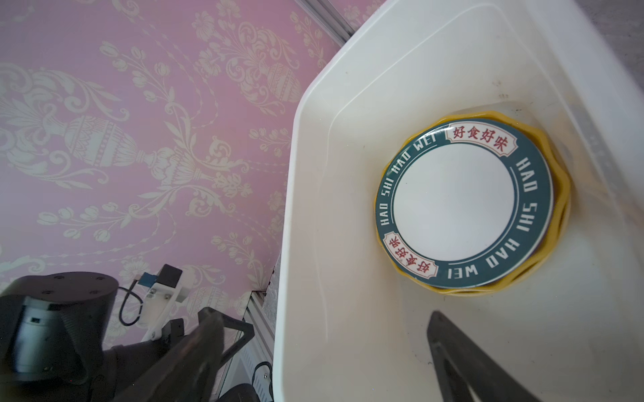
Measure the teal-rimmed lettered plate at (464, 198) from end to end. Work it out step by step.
True span ~ 17.5 cm
Endpoints: (441, 124), (487, 283)
Apparent span = sqrt((487 - 441)**2 + (283 - 124)**2) = 166 px
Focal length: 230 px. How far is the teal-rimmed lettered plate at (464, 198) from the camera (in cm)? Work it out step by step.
Depth = focal length * true span / apparent span = 230 * 17.5 / 166 = 24.2 cm
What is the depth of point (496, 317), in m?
0.227
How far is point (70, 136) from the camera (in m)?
0.387
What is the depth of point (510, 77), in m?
0.241
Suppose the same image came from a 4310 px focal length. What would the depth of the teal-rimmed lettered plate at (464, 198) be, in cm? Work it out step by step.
Depth = focal length * true span / apparent span = 4310 * 17.5 / 166 = 454.4 cm
